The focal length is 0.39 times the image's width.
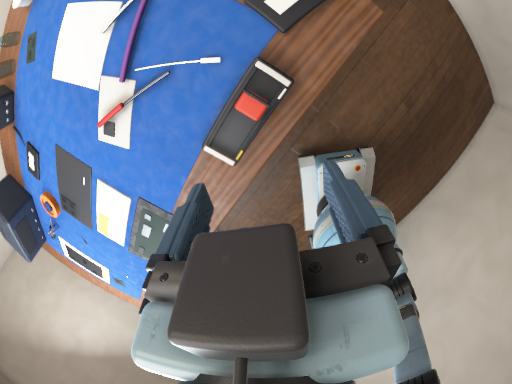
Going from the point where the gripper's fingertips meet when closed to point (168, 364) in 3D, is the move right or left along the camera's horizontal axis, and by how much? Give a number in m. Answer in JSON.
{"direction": "left", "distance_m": 0.034}

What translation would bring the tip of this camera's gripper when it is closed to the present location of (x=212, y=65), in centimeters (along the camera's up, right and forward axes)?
(30.1, -11.2, 24.5)

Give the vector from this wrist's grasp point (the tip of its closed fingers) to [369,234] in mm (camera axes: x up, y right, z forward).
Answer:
(-24, 45, -79)

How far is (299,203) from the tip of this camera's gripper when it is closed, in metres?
1.460

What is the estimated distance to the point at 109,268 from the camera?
0.986 m

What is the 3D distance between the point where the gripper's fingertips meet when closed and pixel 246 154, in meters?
0.402

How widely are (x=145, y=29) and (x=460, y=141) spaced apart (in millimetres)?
2393

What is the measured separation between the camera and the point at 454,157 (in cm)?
123.2

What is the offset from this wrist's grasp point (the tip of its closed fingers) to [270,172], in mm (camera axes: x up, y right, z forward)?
(136, 97, 1260)

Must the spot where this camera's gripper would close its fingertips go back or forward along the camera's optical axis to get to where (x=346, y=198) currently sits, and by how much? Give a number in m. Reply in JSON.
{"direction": "back", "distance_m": 0.054}

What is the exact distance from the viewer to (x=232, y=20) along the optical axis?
0.337 m

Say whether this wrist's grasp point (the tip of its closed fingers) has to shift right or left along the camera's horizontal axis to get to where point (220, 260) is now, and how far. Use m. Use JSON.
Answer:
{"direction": "left", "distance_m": 0.016}

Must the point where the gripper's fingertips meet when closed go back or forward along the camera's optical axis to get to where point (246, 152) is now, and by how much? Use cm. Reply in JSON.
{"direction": "forward", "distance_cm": 38.4}

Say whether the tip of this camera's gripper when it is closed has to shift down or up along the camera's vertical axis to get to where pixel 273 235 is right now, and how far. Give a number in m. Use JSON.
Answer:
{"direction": "down", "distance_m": 0.016}

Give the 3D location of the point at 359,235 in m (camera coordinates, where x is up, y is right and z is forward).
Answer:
(-0.021, 0.049, 0.084)

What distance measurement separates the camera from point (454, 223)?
1.106 metres

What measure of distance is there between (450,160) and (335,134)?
4.487ft

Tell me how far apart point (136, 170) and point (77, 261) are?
3.951 ft

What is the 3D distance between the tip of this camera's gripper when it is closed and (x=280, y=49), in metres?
0.404

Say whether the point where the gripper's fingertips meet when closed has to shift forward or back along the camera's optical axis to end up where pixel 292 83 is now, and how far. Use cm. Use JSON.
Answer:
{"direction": "forward", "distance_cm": 25.1}
